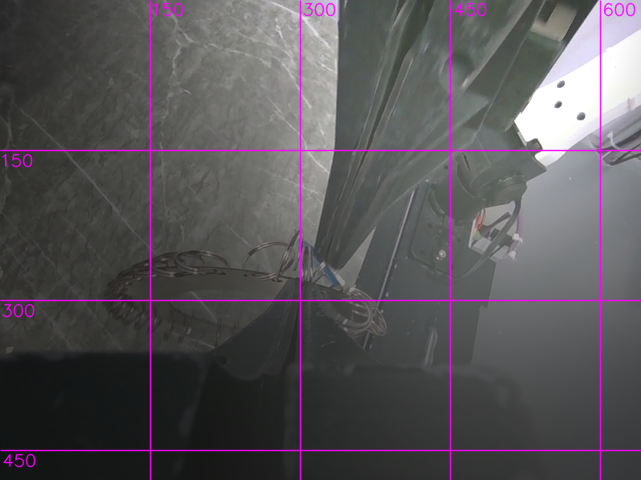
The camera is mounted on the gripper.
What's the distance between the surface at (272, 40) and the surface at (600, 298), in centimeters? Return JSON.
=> {"result_cm": 57.2}
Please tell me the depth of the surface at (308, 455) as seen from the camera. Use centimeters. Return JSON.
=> {"result_cm": 2.9}
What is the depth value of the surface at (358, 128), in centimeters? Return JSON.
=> {"result_cm": 11.5}
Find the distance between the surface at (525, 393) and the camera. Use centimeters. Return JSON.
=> {"result_cm": 43.2}
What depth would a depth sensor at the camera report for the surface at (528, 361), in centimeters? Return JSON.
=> {"result_cm": 44.9}
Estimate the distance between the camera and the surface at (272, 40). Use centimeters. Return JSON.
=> {"result_cm": 55.2}
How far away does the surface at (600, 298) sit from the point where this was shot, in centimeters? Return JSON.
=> {"result_cm": 51.9}
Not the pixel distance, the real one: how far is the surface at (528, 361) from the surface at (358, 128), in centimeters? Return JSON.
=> {"result_cm": 44.1}
